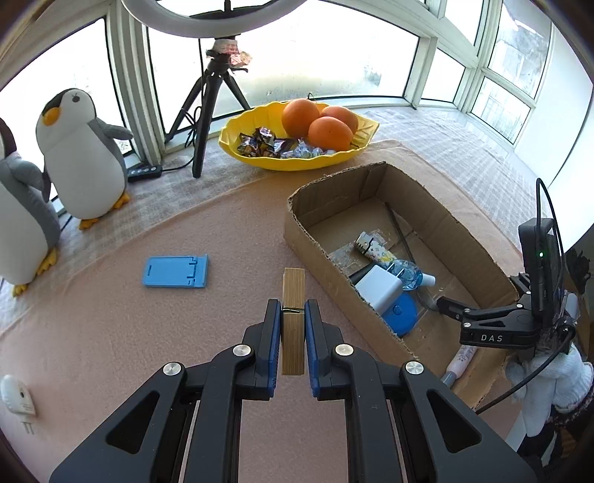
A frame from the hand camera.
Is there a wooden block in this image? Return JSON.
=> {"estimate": true}
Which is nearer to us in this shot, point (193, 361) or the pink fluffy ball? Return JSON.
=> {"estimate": null}
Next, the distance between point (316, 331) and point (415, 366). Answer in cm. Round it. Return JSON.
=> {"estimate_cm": 4}
